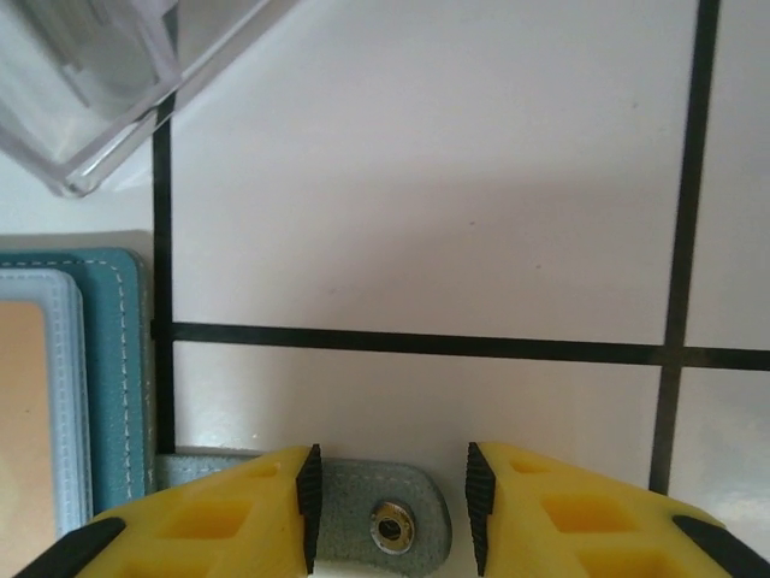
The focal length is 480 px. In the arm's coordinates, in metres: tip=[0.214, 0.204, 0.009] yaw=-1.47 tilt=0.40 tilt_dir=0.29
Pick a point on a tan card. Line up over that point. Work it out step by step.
Tan card: at (28, 526)
Spot straight below the gripper: (395, 465)
Error right in the picture ≈ -0.070 m
Error up in the picture ≈ -0.008 m
Picture right, in the arm's axes = (cos(yaw), sin(yaw)) = (cos(-1.47), sin(-1.47)) = (0.101, -0.995)
Picture up, in the arm's axes = (-sin(yaw), cos(yaw)) = (0.995, 0.101)
Move = error right * picture right + error up * picture up = -0.070 * (0.101, -0.995) + (-0.008) * (0.995, 0.101) = (-0.015, 0.069) m
New position = tip + move = (0.214, 0.204) + (-0.015, 0.069) = (0.199, 0.273) m
Distance to move = sqrt((-0.015)^2 + 0.069^2) = 0.071 m
Lined up already (within 0.02 m)? 0.071 >= 0.02, so no
